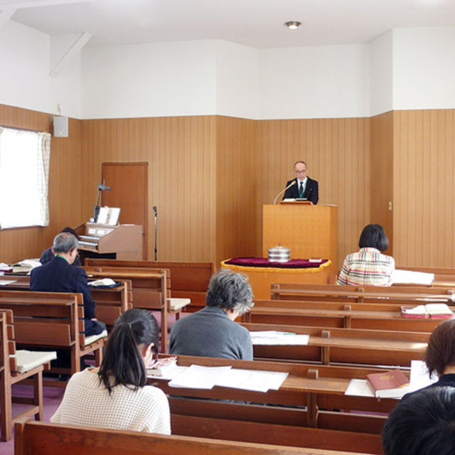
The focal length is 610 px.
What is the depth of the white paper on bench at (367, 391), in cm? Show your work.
Opposite edges: (347, 387), (409, 391)
True span ≈ 22.3 cm
Apparent span = √((409 - 347)² + (391 - 387)²) = 62 px
Distance from the camera = focal length × true span / apparent span = 610 × 22.3 / 62 = 219.4 cm
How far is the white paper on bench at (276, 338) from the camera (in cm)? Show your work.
Opposite edges: (250, 337), (309, 337)
True span ≈ 29.4 cm
Apparent span = 309 - 250 = 59 px
Distance from the camera = focal length × true span / apparent span = 610 × 29.4 / 59 = 304.0 cm
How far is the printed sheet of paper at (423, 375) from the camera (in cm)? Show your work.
Opposite edges: (413, 360), (413, 391)
True span ≈ 11.4 cm
Apparent span = 391 - 360 = 31 px
Distance from the camera = focal length × true span / apparent span = 610 × 11.4 / 31 = 224.3 cm
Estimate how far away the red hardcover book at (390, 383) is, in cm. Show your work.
Opposite edges: (367, 380), (408, 380)
True span ≈ 14.9 cm
Apparent span = 408 - 367 = 41 px
Distance from the camera = focal length × true span / apparent span = 610 × 14.9 / 41 = 221.7 cm
